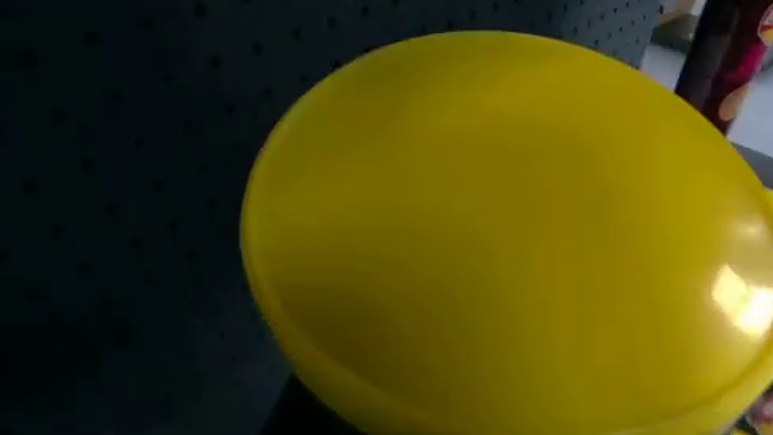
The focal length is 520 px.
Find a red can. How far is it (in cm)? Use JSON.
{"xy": [726, 43], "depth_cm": 45.0}
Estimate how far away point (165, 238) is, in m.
0.306
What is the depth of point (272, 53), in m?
0.298
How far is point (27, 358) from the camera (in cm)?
28.1
